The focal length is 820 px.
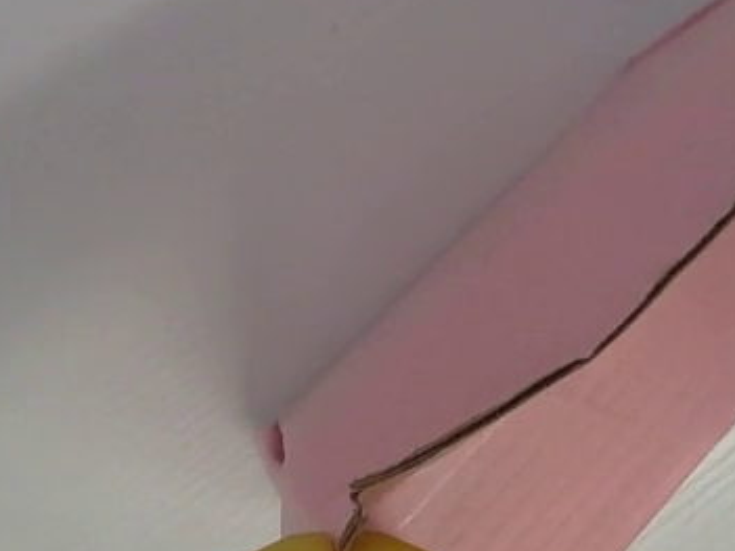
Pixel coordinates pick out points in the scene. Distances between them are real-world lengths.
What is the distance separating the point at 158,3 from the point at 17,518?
14.7cm

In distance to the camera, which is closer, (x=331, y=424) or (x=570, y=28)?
(x=331, y=424)

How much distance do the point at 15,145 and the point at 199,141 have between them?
5.0 centimetres

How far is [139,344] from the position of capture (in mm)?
221

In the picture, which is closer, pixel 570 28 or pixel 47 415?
pixel 47 415

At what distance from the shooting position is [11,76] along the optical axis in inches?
8.58

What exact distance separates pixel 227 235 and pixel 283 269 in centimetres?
1.8

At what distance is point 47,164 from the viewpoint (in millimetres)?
219

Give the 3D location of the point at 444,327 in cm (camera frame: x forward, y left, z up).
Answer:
(21.9, -2.0, -1.4)

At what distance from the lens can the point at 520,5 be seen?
0.802 ft

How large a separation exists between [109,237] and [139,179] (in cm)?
1.8

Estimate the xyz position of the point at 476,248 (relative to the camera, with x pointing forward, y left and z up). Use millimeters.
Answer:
(232, -30, 8)

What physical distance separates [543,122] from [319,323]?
0.088 metres

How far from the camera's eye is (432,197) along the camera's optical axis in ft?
0.778

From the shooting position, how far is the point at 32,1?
22.0 cm

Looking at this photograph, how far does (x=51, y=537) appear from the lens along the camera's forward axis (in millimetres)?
216

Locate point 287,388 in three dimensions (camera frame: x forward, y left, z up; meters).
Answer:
(0.228, 0.022, -0.031)

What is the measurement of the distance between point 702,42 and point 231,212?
5.63 inches

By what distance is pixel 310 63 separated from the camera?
23.3 cm

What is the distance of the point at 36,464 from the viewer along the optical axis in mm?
215
